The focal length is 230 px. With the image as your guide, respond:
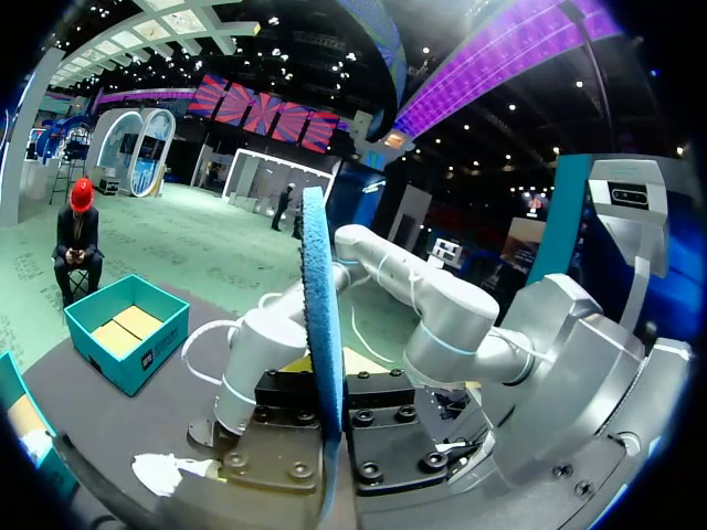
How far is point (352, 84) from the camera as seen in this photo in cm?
480.4

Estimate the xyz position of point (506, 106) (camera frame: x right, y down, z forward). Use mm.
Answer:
(3401, -3323, 3183)

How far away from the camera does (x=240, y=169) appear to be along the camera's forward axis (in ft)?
21.430

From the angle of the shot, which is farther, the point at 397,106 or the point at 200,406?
the point at 397,106

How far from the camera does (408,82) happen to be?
3.918 meters

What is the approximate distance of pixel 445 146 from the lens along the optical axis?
19.075 ft

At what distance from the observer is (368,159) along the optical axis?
6.379m

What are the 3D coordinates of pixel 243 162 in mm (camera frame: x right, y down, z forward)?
(-3239, -3230, 6475)

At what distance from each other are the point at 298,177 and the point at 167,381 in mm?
6930

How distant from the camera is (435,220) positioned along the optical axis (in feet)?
20.514

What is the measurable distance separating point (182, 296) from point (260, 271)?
2.802 meters

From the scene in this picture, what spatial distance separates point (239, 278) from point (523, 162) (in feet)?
22.894

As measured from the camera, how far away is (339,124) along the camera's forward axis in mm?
6253

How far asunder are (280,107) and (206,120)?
8.171ft

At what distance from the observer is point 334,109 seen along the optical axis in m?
6.126

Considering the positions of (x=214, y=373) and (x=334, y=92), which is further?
(x=334, y=92)

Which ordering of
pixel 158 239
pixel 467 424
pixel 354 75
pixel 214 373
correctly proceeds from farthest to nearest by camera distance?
pixel 354 75 > pixel 158 239 > pixel 467 424 > pixel 214 373
